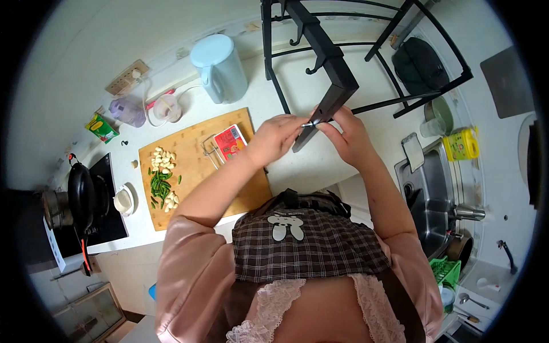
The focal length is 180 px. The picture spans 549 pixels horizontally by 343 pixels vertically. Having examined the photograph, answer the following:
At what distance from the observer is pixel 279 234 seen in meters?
0.263

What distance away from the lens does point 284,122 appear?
0.306 metres

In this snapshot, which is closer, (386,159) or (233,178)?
(233,178)

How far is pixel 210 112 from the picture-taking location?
2.026 feet

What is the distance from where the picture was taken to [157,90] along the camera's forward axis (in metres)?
0.561

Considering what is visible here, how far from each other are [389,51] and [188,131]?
110.4cm

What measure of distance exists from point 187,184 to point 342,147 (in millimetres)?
521

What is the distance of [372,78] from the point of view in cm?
65.8

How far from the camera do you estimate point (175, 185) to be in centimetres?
56.6

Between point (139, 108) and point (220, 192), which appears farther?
point (139, 108)

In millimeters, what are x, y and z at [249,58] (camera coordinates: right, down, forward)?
(-104, -448, 639)

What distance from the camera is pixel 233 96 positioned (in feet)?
1.902

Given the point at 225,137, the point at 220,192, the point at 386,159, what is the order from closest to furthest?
the point at 220,192 → the point at 225,137 → the point at 386,159

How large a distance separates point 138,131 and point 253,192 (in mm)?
591

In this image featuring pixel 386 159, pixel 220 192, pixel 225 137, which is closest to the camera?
pixel 220 192

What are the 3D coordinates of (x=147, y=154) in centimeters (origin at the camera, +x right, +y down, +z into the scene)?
(-51.5, -4.5, 58.1)

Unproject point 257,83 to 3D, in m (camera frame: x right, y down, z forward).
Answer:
(-0.064, -0.314, 0.622)

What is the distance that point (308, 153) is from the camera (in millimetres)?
596

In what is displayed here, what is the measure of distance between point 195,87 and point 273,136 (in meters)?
0.509

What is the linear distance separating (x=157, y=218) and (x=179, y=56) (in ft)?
2.027

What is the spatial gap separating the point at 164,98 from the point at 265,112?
388 mm

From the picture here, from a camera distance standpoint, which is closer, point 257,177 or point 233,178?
point 233,178

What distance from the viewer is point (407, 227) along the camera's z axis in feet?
0.829
